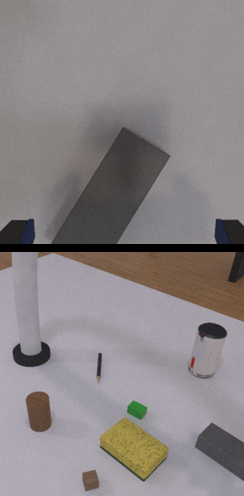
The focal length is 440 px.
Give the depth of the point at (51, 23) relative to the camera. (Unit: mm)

About 423 mm.

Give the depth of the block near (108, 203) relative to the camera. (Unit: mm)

About 372 mm.

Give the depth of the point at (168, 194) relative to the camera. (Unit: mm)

About 403 mm.

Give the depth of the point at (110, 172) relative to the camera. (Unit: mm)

About 373 mm.

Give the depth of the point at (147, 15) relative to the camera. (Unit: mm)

About 415 mm.

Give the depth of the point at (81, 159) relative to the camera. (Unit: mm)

About 413 mm.

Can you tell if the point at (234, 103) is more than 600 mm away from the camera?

No.

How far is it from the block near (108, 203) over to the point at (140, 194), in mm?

About 28 mm.

